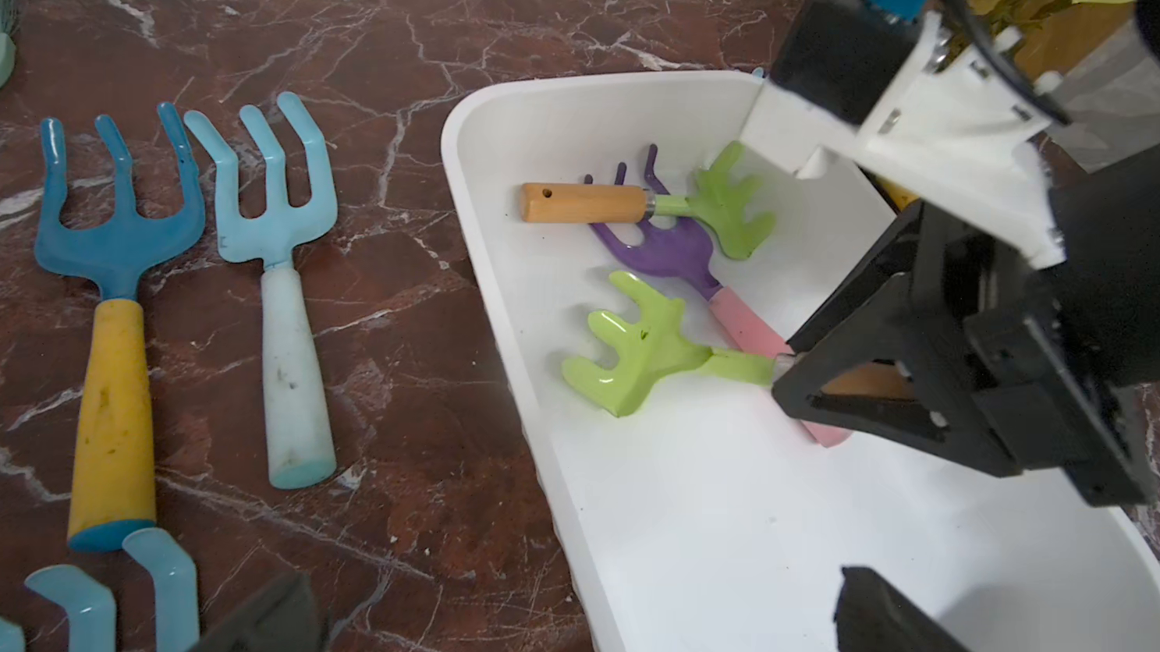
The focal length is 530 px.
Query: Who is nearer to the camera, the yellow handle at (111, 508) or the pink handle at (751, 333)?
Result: the yellow handle
